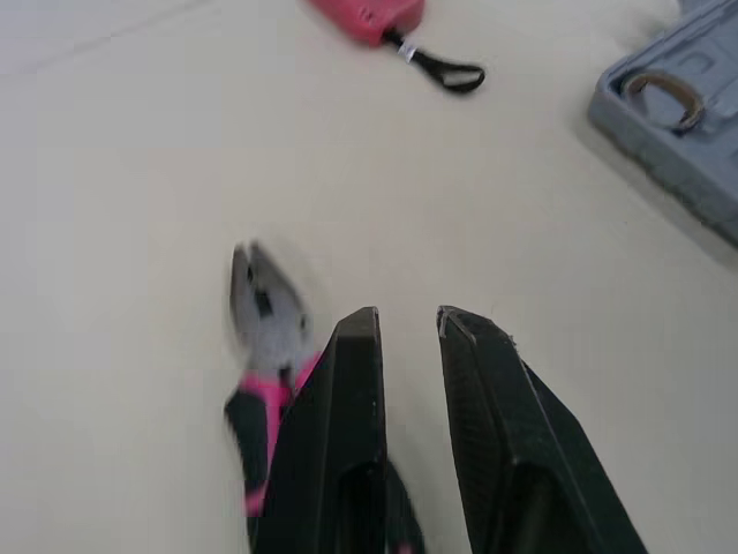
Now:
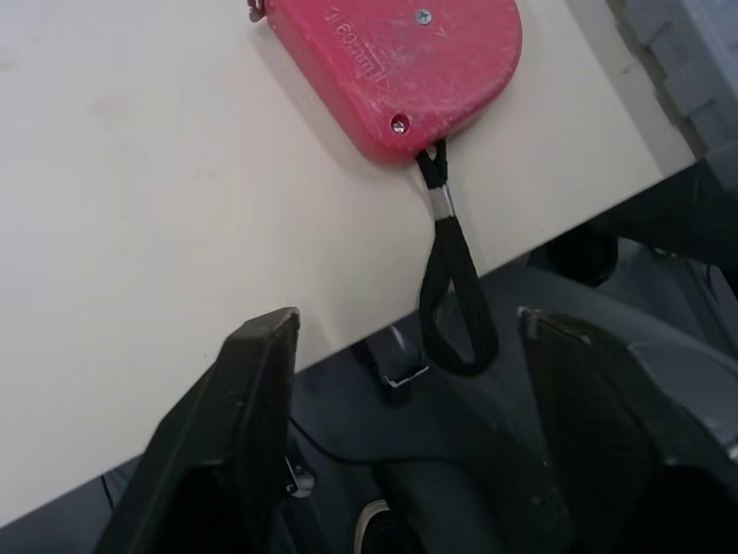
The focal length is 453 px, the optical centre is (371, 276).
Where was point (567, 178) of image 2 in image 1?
out of view
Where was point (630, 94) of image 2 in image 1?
out of view
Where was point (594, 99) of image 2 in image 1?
out of view
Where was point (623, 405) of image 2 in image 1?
on the gripper
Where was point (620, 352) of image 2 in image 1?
on the gripper
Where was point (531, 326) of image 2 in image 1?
on the gripper
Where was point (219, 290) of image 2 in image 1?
out of view
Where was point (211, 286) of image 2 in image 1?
out of view
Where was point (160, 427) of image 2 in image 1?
on the gripper
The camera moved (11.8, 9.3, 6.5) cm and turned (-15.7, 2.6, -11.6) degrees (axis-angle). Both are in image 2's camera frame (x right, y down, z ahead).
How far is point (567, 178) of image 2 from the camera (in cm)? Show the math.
Same point in image 1: out of view, so can't triangulate
Depth: about 13.6 cm
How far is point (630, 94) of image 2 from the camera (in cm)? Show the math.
Same point in image 1: out of view, so can't triangulate
Depth: about 14.1 cm
